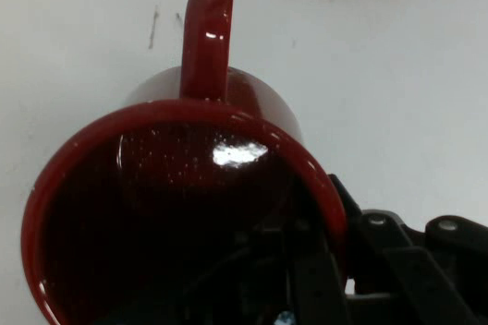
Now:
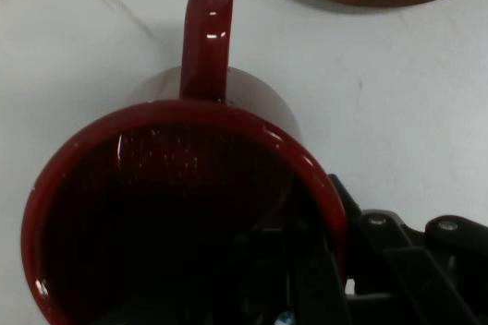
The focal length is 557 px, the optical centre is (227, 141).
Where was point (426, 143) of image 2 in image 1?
[330, 94]
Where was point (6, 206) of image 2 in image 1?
[17, 78]
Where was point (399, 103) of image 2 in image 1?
[317, 61]
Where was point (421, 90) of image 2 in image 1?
[335, 54]
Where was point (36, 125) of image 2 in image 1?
[55, 23]
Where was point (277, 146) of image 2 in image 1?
moved
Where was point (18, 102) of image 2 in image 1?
[47, 4]
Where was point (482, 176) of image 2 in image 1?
[365, 126]
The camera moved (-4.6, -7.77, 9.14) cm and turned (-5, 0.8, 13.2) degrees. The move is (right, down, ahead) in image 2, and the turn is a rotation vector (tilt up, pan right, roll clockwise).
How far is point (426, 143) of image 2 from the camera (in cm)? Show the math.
Same point in image 1: (330, 94)
Lens distortion: small
With the camera's turn undone = (330, 94) rotated by (5, -0.8, -13.2) degrees = (304, 23)
Parallax in x = 304 - 426 = -122 px
Pixels from centre = 304 - 227 = 77 px
Depth = (focal length * move right - pixels from centre * move ahead) / parallax = (557 * (-4.6) - 77 * 9.14) / (-122) = (-2562.2 - 703.78) / (-122) = -3265.98 / (-122) = 26.8 cm
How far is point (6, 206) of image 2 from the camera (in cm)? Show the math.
Same point in image 1: (17, 78)
Lens distortion: small
With the camera's turn undone = (17, 78) rotated by (5, -0.8, -13.2) degrees = (-9, 80)
Parallax in y = 80 - 206 = -126 px
Pixels from centre = 80 - 141 = -61 px
Depth = (focal length * move down - pixels from centre * move ahead) / parallax = (557 * (-7.77) - (-61) * 9.14) / (-126) = (-4327.89 - (-557.54)) / (-126) = -3770.35 / (-126) = 29.9 cm
